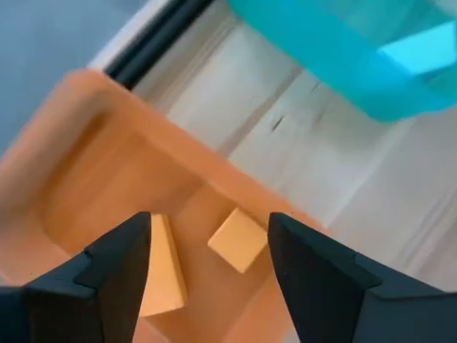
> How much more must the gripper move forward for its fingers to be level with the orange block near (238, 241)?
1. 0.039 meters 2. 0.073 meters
2.
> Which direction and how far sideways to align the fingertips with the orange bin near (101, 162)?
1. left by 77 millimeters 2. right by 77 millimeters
1.
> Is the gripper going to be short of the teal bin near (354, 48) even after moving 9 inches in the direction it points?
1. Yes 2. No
2.
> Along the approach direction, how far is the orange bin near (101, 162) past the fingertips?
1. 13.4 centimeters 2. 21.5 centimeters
1.
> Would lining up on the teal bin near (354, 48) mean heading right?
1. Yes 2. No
1.
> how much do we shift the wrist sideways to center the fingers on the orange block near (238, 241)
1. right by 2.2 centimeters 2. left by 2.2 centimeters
1.
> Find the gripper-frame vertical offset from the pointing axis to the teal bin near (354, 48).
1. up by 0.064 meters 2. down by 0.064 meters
1.
